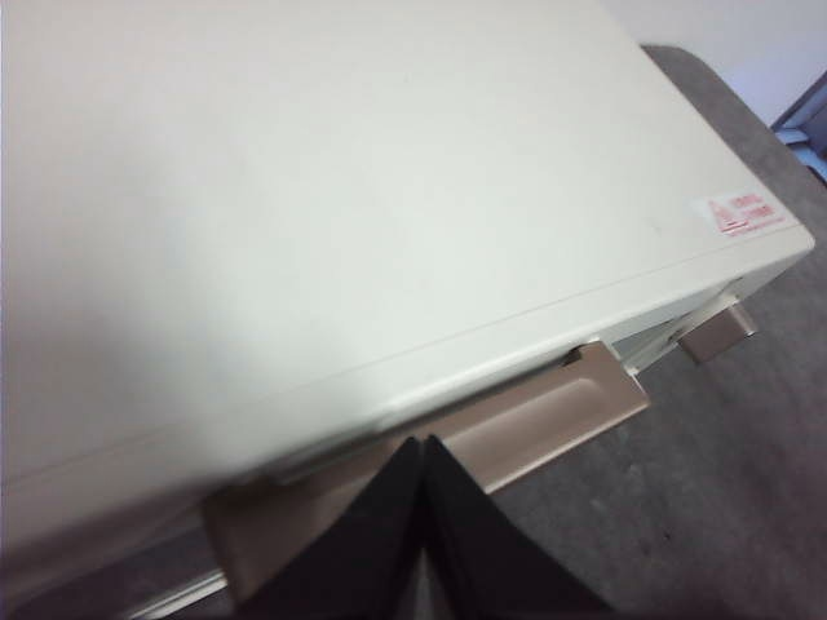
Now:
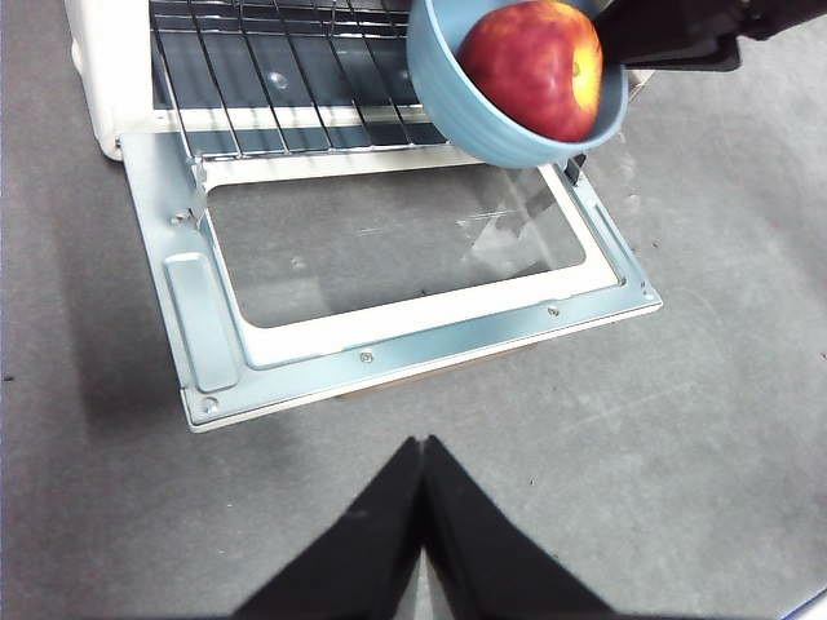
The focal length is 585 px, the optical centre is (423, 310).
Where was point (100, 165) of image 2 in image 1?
out of view
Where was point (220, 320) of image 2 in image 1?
out of view
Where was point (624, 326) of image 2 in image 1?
out of view
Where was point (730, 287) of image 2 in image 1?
[753, 570]
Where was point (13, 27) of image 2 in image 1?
out of view
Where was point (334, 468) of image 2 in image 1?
out of view
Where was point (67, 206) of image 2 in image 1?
out of view
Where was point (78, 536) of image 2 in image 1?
out of view
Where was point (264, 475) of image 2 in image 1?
out of view
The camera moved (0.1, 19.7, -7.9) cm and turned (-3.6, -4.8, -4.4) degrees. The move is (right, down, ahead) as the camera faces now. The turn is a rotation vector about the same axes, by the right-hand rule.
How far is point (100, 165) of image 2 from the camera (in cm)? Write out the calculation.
In image 1: out of view, so can't triangulate
Depth ≈ 34.4 cm
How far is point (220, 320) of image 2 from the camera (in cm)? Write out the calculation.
In image 1: out of view, so can't triangulate
Depth ≈ 27.8 cm
